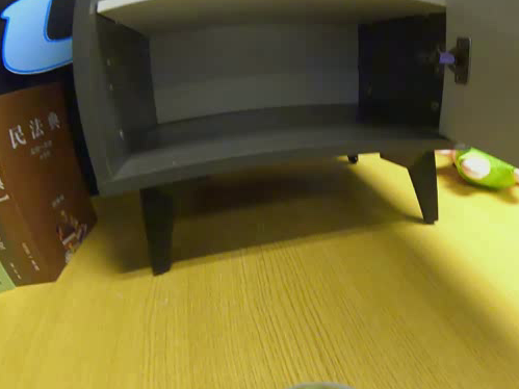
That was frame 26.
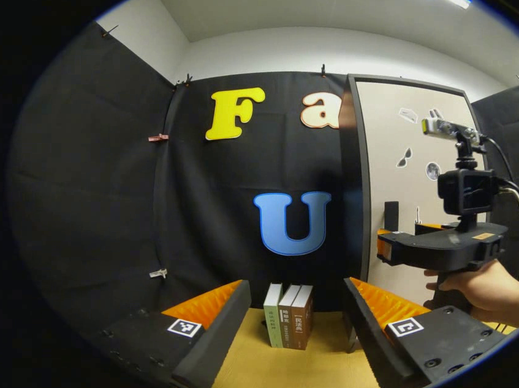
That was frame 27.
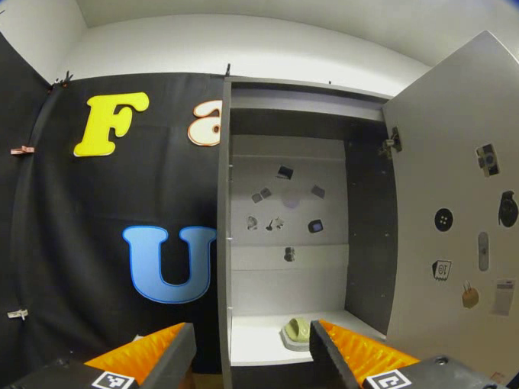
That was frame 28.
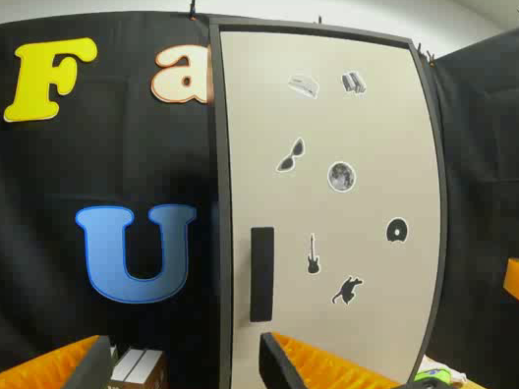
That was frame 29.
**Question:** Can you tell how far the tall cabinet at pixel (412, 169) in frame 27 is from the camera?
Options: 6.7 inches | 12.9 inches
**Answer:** 12.9 inches

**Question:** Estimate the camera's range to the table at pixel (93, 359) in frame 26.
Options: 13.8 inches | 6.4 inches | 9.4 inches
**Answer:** 9.4 inches

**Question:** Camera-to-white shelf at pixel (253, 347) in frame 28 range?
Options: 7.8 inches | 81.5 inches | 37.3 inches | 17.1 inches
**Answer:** 17.1 inches

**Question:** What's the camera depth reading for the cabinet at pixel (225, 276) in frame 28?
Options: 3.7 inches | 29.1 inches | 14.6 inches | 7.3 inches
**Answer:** 14.6 inches

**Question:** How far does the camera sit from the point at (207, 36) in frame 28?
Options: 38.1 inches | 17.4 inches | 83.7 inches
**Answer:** 38.1 inches

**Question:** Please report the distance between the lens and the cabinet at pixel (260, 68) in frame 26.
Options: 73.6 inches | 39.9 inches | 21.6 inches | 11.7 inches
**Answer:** 21.6 inches

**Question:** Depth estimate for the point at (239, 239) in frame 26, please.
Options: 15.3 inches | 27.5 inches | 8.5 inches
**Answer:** 15.3 inches

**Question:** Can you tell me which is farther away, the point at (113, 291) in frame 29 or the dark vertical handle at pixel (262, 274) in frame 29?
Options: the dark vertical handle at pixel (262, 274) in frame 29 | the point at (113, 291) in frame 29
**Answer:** the point at (113, 291) in frame 29

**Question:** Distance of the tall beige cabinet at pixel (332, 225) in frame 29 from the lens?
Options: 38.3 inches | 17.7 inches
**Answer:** 17.7 inches

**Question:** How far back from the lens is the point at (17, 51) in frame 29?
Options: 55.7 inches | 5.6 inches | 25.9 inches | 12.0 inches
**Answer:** 25.9 inches

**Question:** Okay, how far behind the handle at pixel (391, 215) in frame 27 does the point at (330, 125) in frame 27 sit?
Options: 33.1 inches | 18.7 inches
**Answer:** 18.7 inches

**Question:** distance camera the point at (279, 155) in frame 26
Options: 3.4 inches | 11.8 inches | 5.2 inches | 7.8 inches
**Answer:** 11.8 inches

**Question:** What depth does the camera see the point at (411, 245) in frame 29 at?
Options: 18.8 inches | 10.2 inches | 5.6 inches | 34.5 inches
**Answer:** 18.8 inches

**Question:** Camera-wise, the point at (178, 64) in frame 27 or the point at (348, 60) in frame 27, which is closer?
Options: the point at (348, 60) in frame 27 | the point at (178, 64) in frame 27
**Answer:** the point at (348, 60) in frame 27

